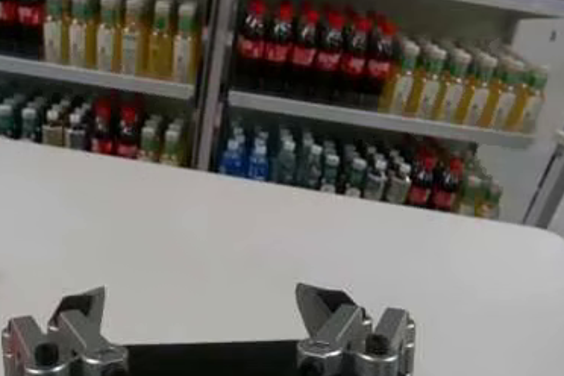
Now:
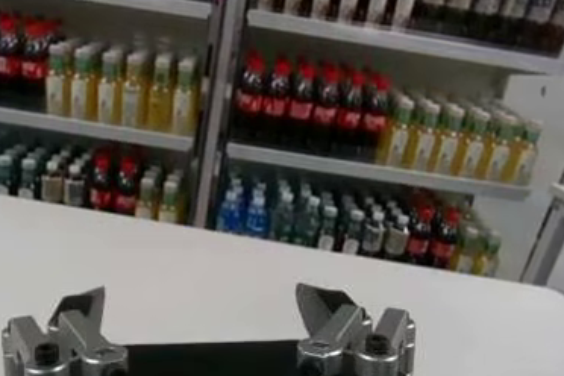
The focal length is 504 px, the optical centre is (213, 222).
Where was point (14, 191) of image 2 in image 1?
[15, 139]
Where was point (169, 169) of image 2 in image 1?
[170, 117]
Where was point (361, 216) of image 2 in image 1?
[363, 165]
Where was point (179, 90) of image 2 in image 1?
[180, 36]
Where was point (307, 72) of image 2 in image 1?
[310, 16]
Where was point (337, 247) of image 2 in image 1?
[339, 194]
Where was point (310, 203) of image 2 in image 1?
[312, 152]
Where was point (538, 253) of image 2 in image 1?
[539, 202]
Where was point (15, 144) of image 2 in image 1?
[15, 94]
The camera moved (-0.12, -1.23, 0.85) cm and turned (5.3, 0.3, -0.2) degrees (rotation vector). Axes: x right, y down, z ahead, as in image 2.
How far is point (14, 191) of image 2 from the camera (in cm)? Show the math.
In image 1: (15, 139)
Lens distortion: small
With the camera's turn undone = (15, 139) rotated by (-5.3, -0.3, 0.2) degrees = (14, 185)
Shift in y = 185 − 191 = -6 px, too small to triangulate
Estimated depth ≈ 155.3 cm
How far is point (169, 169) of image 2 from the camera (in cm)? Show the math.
In image 1: (170, 117)
Lens distortion: small
With the camera's turn undone = (170, 117) rotated by (-5.3, -0.3, 0.2) degrees = (168, 165)
Shift in y = 165 − 169 = -4 px, too small to triangulate
Estimated depth ≈ 166.3 cm
